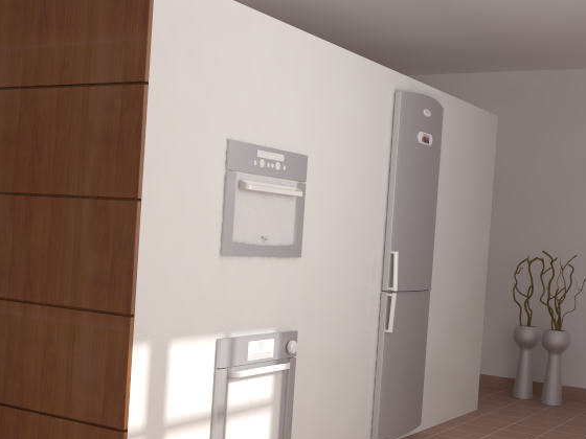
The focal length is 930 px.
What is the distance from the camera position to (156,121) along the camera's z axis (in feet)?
10.6

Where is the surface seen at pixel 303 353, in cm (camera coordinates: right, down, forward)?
(5, 61, 421)

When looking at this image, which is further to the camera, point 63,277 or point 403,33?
point 403,33

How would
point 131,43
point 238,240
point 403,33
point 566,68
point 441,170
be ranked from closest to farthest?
1. point 131,43
2. point 238,240
3. point 441,170
4. point 403,33
5. point 566,68

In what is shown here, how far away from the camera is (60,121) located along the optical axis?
337 cm

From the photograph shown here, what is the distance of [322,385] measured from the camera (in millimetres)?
4384

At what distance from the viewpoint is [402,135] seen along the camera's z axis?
4908 millimetres

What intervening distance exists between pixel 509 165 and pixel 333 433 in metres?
3.54

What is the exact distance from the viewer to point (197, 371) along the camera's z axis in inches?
138

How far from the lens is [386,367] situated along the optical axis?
16.1 feet

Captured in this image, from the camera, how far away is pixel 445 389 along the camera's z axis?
5772mm

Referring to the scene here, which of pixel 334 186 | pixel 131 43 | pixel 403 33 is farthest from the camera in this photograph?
pixel 403 33

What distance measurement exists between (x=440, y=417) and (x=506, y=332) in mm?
1783

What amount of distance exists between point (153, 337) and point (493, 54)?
4.33 meters

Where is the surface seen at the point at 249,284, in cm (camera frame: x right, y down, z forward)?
(-18, 27, 380)

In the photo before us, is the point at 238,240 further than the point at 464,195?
No

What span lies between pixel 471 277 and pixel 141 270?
10.9ft

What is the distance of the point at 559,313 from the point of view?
6.76m

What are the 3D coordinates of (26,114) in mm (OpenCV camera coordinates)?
(-995, -392, 3457)

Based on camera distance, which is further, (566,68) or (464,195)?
(566,68)

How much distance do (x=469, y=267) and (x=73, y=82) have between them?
3.40m

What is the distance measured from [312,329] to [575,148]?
3646 millimetres

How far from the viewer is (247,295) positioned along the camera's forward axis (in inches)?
149
